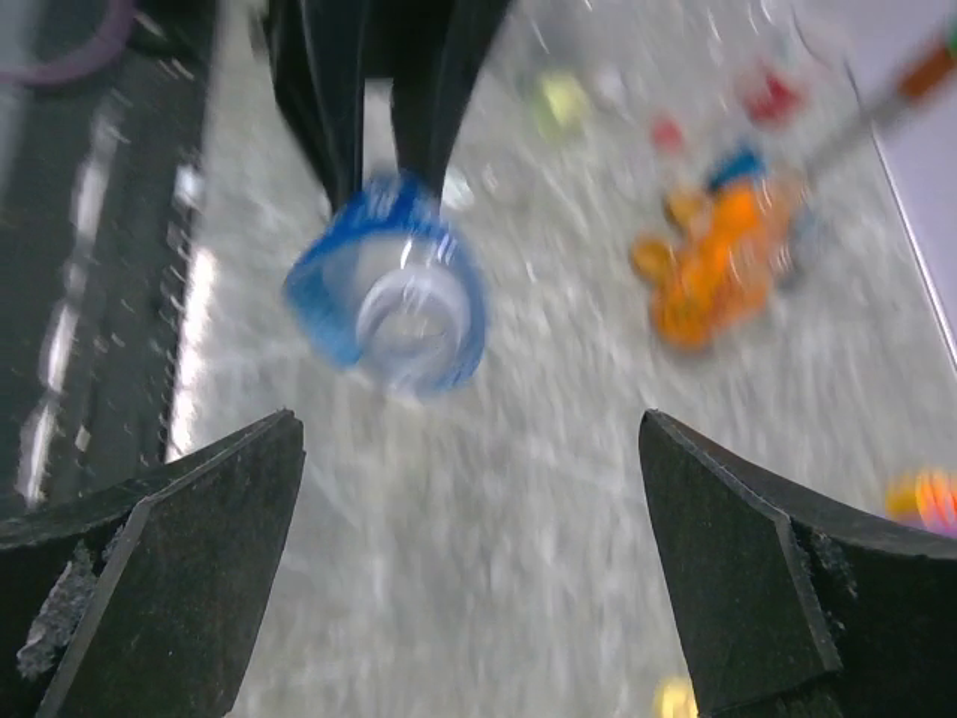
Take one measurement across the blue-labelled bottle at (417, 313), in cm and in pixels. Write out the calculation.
Real size ~ 6.6 cm
Opposite edges: (328, 227), (475, 368)
Size in pixels = sqrt((475 - 328)**2 + (368 - 227)**2) = 204 px
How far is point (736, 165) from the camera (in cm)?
53.8
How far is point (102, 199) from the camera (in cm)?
40.2
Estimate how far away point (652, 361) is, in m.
0.488
